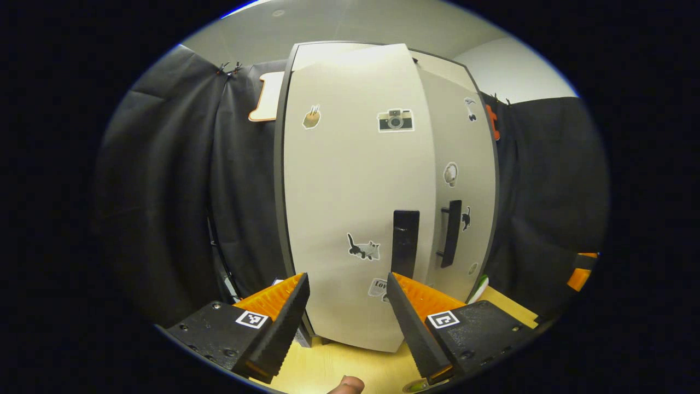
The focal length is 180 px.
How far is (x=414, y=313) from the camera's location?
77 millimetres

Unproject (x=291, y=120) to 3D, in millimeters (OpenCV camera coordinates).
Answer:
(-108, -168, 282)

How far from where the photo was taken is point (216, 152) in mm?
546

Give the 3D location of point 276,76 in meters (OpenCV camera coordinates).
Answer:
(-0.328, -0.630, 0.549)

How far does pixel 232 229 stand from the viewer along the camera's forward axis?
24.23 inches

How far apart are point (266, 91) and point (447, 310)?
0.883 metres

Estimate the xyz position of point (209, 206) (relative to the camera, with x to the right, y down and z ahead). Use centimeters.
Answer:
(-57.1, 2.9, 55.0)

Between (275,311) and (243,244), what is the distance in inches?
28.44

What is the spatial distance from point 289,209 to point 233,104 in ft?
2.314

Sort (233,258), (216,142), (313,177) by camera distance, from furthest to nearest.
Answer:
(233,258) → (216,142) → (313,177)

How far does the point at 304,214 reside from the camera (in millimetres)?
289

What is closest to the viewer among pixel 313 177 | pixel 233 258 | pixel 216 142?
pixel 313 177

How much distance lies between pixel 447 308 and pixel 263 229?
29.05 inches

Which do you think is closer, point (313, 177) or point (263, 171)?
point (313, 177)

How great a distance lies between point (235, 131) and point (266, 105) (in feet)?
0.590

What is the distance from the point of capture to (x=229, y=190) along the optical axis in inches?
23.73

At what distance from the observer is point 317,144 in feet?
0.880

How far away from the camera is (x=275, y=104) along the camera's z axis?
57.3cm

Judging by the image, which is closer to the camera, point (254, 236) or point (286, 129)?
point (286, 129)

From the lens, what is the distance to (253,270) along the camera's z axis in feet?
2.212

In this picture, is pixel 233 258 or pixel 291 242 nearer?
pixel 291 242

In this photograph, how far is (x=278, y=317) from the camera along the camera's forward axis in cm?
7.2

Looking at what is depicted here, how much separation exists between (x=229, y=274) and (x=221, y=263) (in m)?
0.080
